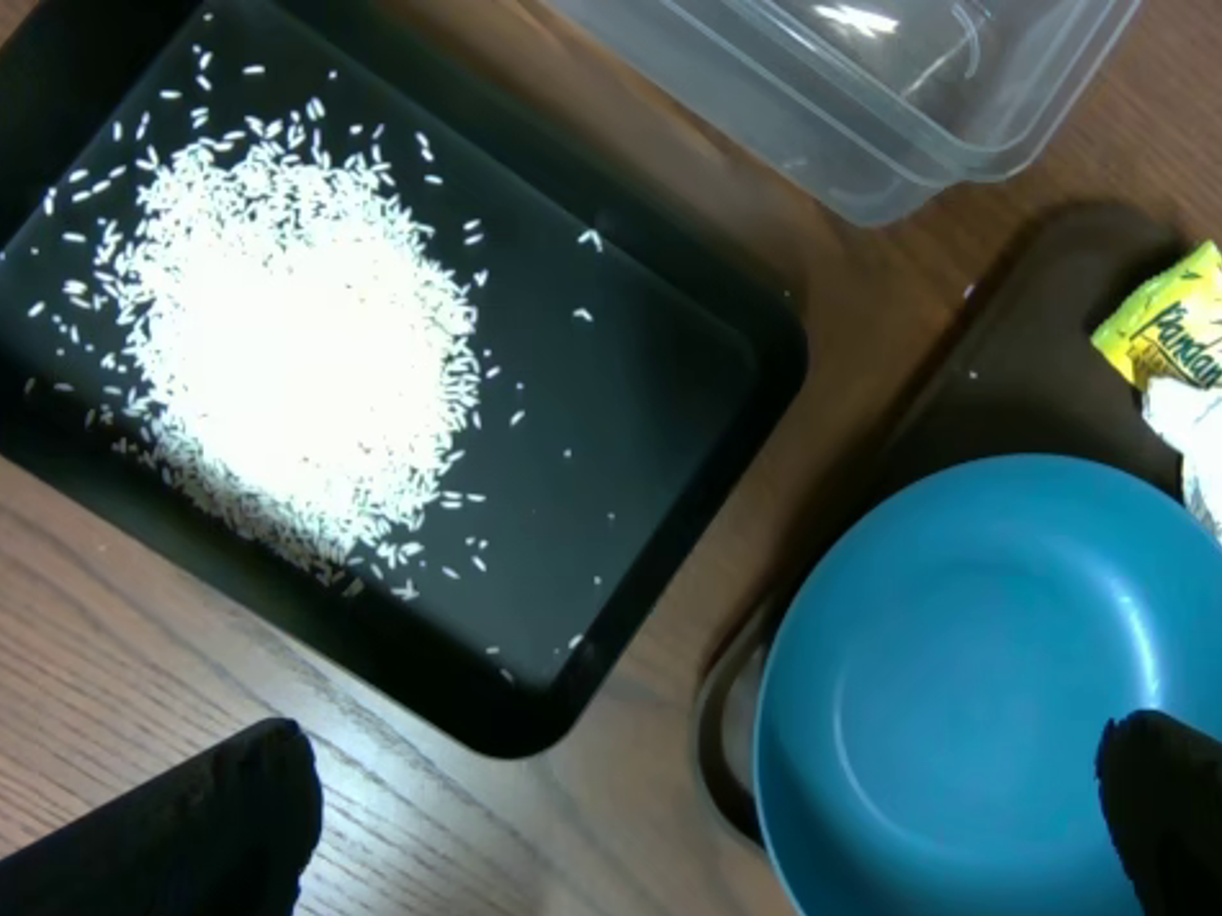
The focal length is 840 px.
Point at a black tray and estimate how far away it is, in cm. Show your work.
Position in the image: (649, 389)
Edge pixels: (163, 554), (477, 83)
Size in pixels = sqrt((477 - 163)**2 + (554 - 83)**2) = 566 px
Real size ~ 20.6 cm
Distance from the camera = focal length * real size / size in pixels = 840 * 20.6 / 566 = 30.6 cm
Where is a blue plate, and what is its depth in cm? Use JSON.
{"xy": [1025, 605], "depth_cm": 34.1}
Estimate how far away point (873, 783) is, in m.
0.330
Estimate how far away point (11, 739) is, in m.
0.293
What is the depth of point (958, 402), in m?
0.342
